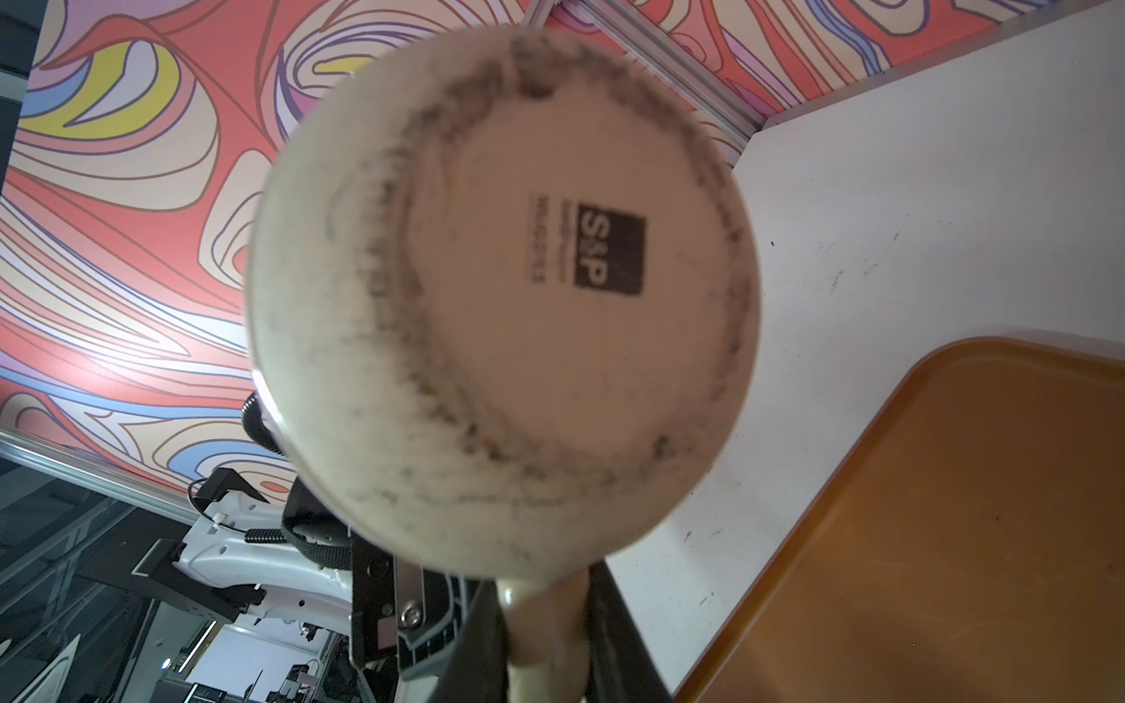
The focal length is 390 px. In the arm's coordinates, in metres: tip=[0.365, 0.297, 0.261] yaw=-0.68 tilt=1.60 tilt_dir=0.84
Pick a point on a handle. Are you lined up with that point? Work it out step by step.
Handle: at (539, 599)
Spot straight below the gripper: below the image
Gap right in the image: about 0.018 m
Gap up in the image: about -0.021 m, after correcting for the viewing angle (in raw pixels, the point is above the landing spot)
Image right, in the arm's axes = (cos(yaw), sin(yaw)) = (cos(-0.68), sin(-0.68)) = (0.778, -0.629)
Image up, in the arm's axes = (-sin(yaw), cos(yaw)) = (0.629, 0.778)
Move = gap right * image right + gap up * image up = 0.018 * (0.778, -0.629) + (-0.021) * (0.629, 0.778) = (0.001, -0.028) m
Goal = tip + move = (0.365, 0.297) + (0.001, -0.028) = (0.366, 0.269) m
Length of the move = sqrt(0.001^2 + (-0.028)^2) = 0.028 m
Lined up (within 0.02 m)? 0.028 >= 0.02, so no
